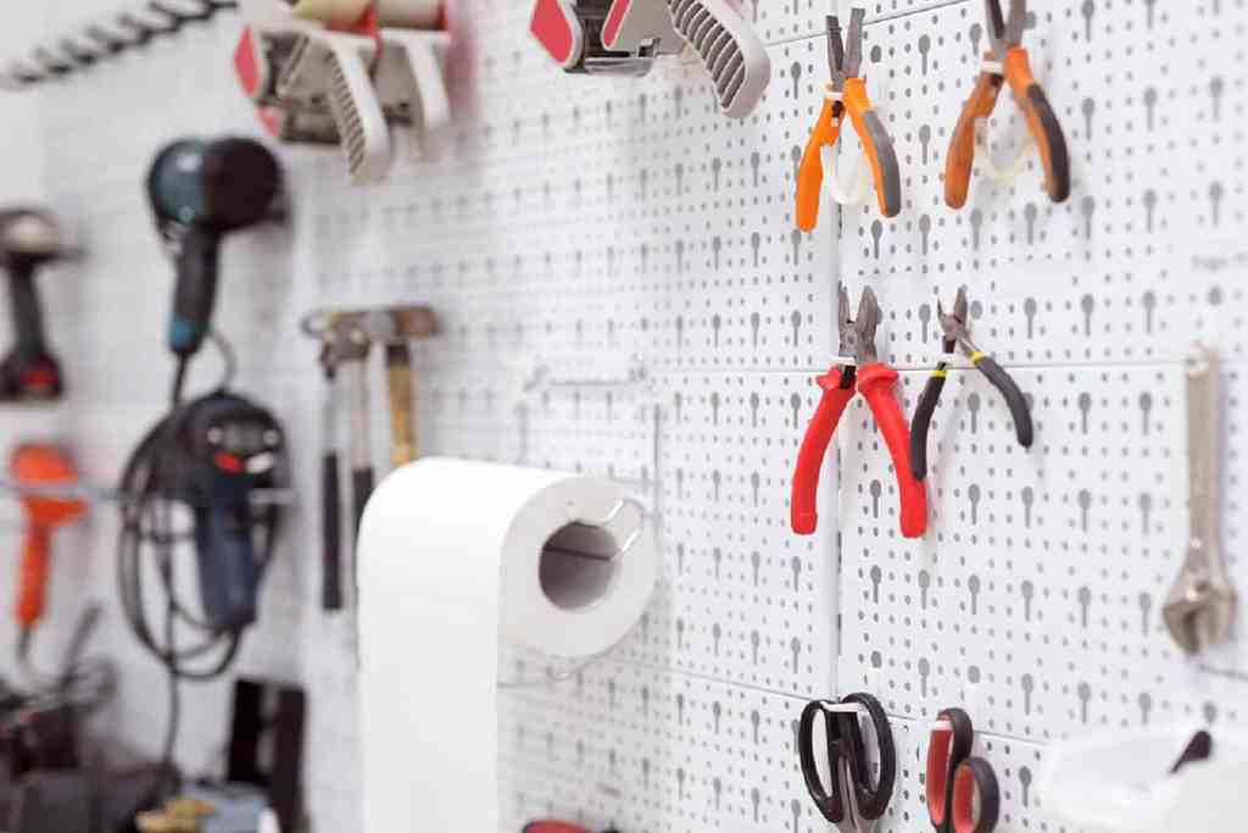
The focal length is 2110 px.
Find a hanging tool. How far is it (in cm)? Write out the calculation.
Position in the image: (1202, 560)
Edge pixels: (1199, 653), (1204, 348)
Apparent span = √((1204 − 1199)² + (653 − 348)²) = 305 px
Real span ≈ 19.2 cm
Depth = focal length × real span ÷ apparent span = 2110 × 19.2 ÷ 305 = 132.8 cm
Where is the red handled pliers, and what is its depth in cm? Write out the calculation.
Position in the image: (833, 411)
Edge pixels: (811, 533), (863, 292)
Apparent span = √((863 − 811)² + (533 − 292)²) = 247 px
Real span ≈ 17.5 cm
Depth = focal length × real span ÷ apparent span = 2110 × 17.5 ÷ 247 = 149.5 cm
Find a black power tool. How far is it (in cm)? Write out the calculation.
Position in the image: (205, 218)
Edge pixels: (177, 356), (224, 139)
Apparent span = √((224 − 177)² + (356 − 139)²) = 222 px
Real span ≈ 21.7 cm
Depth = focal length × real span ÷ apparent span = 2110 × 21.7 ÷ 222 = 206.2 cm
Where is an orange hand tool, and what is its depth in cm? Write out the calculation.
Position in the image: (861, 118)
Edge pixels: (813, 228), (854, 9)
Apparent span = √((854 − 813)² + (228 − 9)²) = 223 px
Real span ≈ 15.7 cm
Depth = focal length × real span ÷ apparent span = 2110 × 15.7 ÷ 223 = 148.6 cm
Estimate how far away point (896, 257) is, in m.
1.497
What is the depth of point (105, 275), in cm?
245.0
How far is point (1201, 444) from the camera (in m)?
1.332
